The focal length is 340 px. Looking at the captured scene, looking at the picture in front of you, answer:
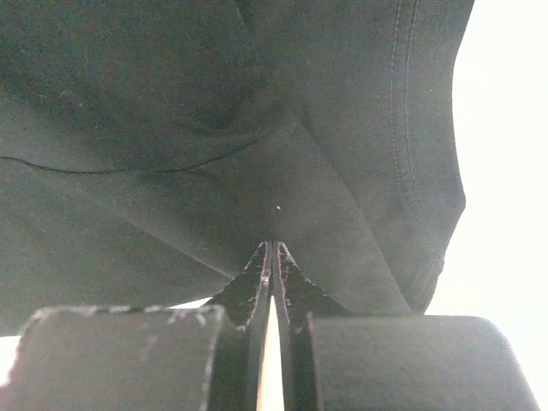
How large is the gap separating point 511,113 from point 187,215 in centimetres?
17.1

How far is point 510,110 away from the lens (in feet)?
0.550

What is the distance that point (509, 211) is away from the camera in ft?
0.659

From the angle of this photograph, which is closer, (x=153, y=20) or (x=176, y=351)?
(x=176, y=351)

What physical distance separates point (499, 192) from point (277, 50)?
0.151 m

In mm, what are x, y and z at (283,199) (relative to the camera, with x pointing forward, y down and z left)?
(164, -5, -4)

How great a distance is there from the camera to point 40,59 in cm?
12.7

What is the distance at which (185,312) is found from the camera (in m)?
0.034

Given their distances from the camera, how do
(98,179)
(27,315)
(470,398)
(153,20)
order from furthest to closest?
(27,315)
(98,179)
(153,20)
(470,398)

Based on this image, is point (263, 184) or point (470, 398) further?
point (263, 184)

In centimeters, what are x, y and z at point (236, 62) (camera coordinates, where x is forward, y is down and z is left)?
(14.0, -6.2, 1.6)

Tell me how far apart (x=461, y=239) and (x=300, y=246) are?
109 mm

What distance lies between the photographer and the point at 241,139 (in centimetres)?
15.3

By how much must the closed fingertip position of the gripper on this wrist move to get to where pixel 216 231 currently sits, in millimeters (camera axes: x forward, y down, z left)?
(15, -7, 27)

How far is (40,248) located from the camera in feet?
0.557

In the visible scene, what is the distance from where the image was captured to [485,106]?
0.165 m

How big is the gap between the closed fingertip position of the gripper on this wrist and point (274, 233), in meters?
0.021

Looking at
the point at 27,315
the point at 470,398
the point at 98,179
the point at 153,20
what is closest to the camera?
the point at 470,398

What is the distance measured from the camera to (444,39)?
0.476ft

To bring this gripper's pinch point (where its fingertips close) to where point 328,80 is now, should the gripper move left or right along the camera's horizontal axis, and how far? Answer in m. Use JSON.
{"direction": "right", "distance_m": 0.025}

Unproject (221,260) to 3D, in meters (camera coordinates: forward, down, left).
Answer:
(0.169, 0.026, 0.027)

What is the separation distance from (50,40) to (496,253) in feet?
0.867

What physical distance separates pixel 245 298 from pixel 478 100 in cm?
15.4

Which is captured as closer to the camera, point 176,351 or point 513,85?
point 176,351

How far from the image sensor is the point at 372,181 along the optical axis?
177mm

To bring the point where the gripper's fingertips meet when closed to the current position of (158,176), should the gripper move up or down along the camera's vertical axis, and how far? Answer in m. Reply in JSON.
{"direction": "up", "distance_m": 0.033}

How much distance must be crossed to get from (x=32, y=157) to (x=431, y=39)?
7.14 inches
